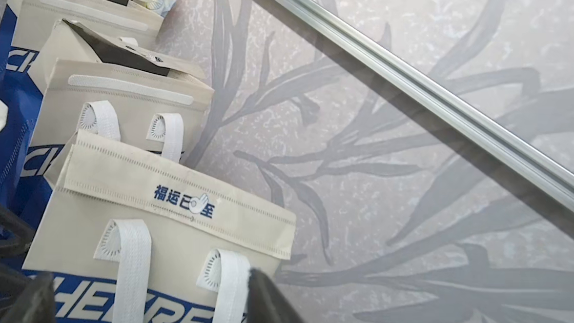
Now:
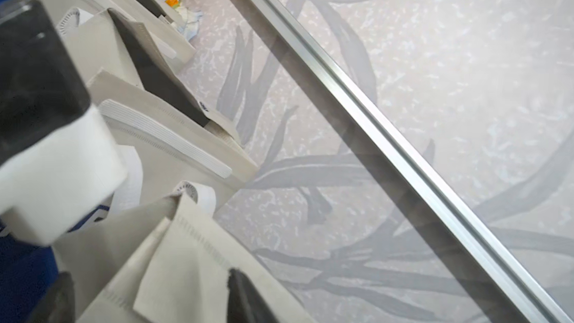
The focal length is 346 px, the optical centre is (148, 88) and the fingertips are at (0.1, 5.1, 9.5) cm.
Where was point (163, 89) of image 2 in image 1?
[119, 59]
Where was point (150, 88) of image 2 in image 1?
[106, 59]
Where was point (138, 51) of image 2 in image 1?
[89, 38]
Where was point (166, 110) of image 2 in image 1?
[122, 70]
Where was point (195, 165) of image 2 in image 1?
[160, 101]
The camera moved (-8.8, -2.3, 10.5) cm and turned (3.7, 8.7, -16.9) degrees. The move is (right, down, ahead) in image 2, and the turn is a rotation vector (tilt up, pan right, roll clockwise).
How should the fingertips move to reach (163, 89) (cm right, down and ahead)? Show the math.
Same point in image 1: (119, 59)
Lens distortion: small
Corrected for the turn = (119, 59) rotated by (-3.7, -8.7, 16.9) degrees = (73, 66)
Disparity in x = 73 - 163 = -90 px
Pixels from centre = 73 - 148 = -75 px
Depth = (focal length * move right - pixels from centre * move ahead) / disparity = (346 * (-8.8) - (-75) * 10.5) / (-90) = (-3044.8 - (-787.5)) / (-90) = -2257.3 / (-90) = 25.1 cm
Right of the camera = (x - centre x) * depth / focal length = (163 - 148) * 25.1 / 346 = 1.1 cm
Down from the camera = (y - centre y) * depth / focal length = (89 - 88) * 25.1 / 346 = 0.1 cm
From the fingertips = (right, down, depth) - fingertips = (1.1, 0.1, 25.1) - (0.1, 5.1, 9.5) = (1.0, -5.0, 15.6) cm
Would closing now pinch that exact spot? no
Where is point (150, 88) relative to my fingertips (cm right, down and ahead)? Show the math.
Same point in image 1: (106, 59)
Lens distortion: small
Corrected for the turn = (106, 59) rotated by (-3.7, -8.7, 16.9) degrees = (60, 62)
Disparity in x = 60 - 150 = -90 px
Pixels from centre = 60 - 148 = -88 px
Depth = (focal length * move right - pixels from centre * move ahead) / disparity = (346 * (-8.8) - (-88) * 10.5) / (-90) = (-3044.8 - (-924)) / (-90) = -2120.8 / (-90) = 23.6 cm
Right of the camera = (x - centre x) * depth / focal length = (150 - 148) * 23.6 / 346 = 0.1 cm
Down from the camera = (y - centre y) * depth / focal length = (88 - 88) * 23.6 / 346 = 0.0 cm
From the fingertips = (right, down, depth) - fingertips = (0.1, 0.0, 23.6) - (0.1, 5.1, 9.5) = (0.0, -5.1, 14.1) cm
Would closing now pinch that exact spot? no
